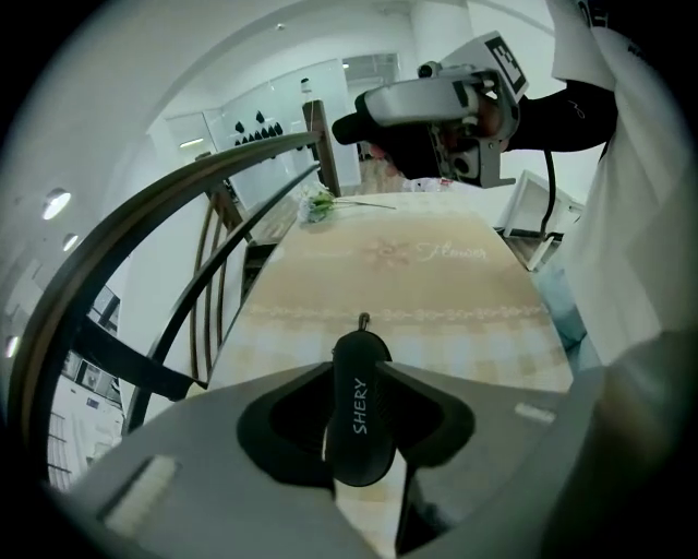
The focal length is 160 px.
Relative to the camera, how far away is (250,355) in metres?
0.23

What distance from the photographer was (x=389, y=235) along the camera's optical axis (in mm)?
381

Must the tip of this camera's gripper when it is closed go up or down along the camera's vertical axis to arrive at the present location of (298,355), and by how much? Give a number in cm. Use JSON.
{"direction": "down", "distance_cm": 5.5}

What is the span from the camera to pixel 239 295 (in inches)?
79.32

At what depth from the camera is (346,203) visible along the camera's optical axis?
1.774 ft

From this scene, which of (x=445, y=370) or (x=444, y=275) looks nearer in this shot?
(x=445, y=370)

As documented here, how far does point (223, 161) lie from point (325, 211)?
0.33 metres

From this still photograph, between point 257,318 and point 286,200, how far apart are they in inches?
138.88

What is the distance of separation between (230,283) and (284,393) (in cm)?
240.0

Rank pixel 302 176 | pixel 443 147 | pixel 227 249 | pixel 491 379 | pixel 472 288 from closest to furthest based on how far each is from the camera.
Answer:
pixel 443 147
pixel 491 379
pixel 472 288
pixel 227 249
pixel 302 176

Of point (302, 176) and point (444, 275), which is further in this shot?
point (302, 176)

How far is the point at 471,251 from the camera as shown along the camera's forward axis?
307 mm

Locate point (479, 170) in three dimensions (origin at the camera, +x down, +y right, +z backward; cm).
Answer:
(-10.4, 12.0, -11.3)

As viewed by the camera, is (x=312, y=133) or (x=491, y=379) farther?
(x=312, y=133)

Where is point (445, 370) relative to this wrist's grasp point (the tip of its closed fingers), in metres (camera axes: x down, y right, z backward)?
(0.062, 0.113, -0.070)

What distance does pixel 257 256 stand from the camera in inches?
82.18

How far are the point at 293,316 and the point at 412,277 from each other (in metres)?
0.22

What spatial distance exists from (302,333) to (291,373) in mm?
168

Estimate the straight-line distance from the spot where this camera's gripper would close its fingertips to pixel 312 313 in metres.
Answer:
0.18

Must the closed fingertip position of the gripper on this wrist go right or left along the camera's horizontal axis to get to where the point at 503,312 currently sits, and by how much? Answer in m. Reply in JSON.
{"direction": "right", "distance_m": 0.240}

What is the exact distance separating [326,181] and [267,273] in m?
1.16

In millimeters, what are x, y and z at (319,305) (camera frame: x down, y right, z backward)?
(41, -56, -279)

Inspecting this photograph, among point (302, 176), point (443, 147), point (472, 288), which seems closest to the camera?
point (443, 147)

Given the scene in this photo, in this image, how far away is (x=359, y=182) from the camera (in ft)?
10.13

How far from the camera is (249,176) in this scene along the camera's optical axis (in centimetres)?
289.6

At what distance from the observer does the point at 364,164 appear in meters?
4.19

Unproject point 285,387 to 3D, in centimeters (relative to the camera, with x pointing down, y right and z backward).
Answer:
(5.3, -3.3, -7.1)
